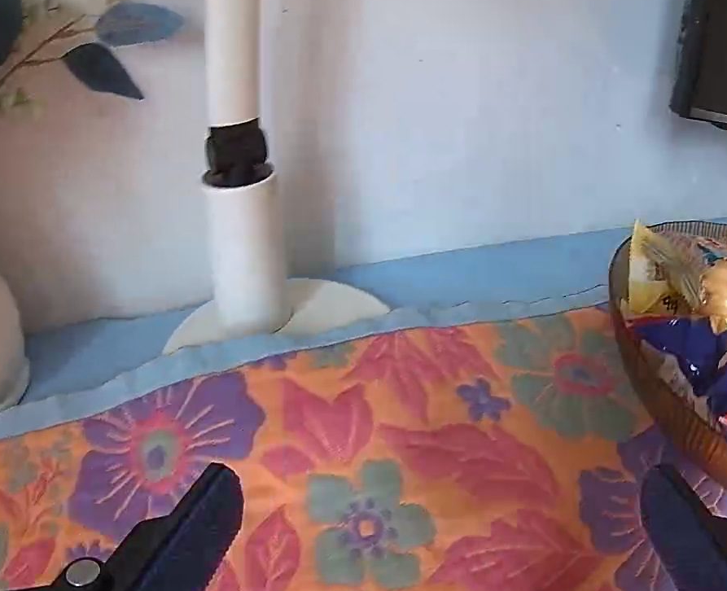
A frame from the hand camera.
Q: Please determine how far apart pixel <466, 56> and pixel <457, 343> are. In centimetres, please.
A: 21.1 cm
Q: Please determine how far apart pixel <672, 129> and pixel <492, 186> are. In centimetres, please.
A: 21.8 cm
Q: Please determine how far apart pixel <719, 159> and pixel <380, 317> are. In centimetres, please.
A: 46.7 cm
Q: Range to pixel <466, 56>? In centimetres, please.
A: 33.9 cm
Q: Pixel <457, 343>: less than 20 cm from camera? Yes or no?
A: no
